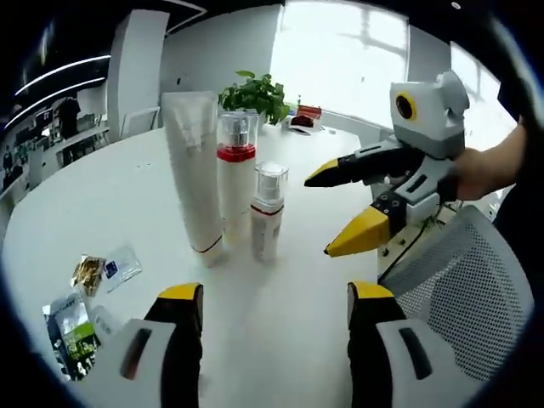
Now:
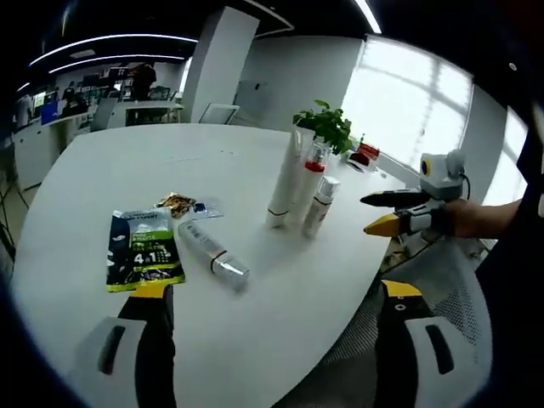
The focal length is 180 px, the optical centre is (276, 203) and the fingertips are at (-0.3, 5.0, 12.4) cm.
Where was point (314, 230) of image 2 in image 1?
[269, 253]
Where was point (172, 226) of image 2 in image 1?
[90, 311]
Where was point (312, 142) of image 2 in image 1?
[218, 114]
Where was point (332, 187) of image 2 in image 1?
[277, 180]
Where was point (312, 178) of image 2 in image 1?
[239, 171]
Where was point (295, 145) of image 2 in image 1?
[180, 130]
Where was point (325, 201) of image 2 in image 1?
[271, 208]
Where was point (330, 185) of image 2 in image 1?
[272, 179]
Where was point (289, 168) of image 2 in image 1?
[184, 174]
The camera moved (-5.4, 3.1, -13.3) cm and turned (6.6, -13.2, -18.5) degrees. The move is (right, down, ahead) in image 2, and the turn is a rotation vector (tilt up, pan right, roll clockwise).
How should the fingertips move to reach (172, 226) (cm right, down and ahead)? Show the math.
Match in image 1: (90, 311)
Lens distortion: too large to triangulate
Depth by eye ≈ 26.1 cm
Right of the camera ≈ -17.3 cm
Down from the camera ≈ 3.8 cm
From the fingertips = (right, down, depth) - fingertips = (-17.3, 3.8, 26.1) - (-0.3, 5.0, 12.4) = (-17.0, -1.2, 13.7) cm
Would closing now pinch that exact spot? no
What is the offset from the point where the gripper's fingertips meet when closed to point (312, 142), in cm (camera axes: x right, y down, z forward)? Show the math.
Match in image 1: (218, 114)
Lens distortion: too large to triangulate
Depth by eye ≈ 29.1 cm
Right of the camera ≈ 6.2 cm
Down from the camera ≈ -10.5 cm
From the fingertips = (right, down, depth) - fingertips = (6.2, -10.5, 29.1) - (-0.3, 5.0, 12.4) = (6.5, -15.5, 16.7) cm
Would closing now pinch that exact spot? no
